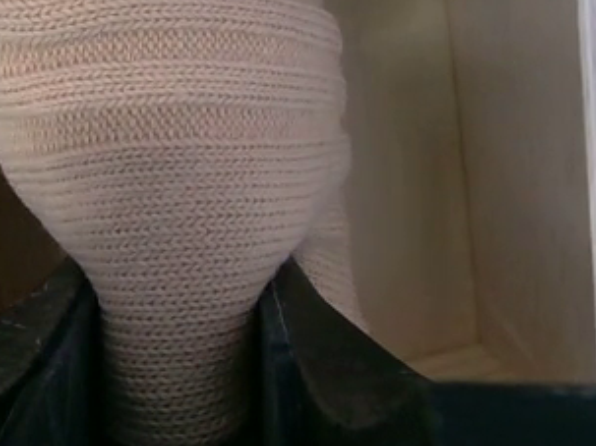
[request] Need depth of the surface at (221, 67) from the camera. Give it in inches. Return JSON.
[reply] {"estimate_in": 3.9}
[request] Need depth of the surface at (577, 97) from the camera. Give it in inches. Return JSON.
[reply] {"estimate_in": 5.1}
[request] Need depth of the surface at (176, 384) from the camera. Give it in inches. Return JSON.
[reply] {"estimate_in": 4.1}
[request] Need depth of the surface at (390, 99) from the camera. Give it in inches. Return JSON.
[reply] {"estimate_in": 6.6}
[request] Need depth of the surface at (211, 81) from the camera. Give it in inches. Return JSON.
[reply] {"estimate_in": 3.8}
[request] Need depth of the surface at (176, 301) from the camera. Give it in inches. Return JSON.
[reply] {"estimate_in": 4.1}
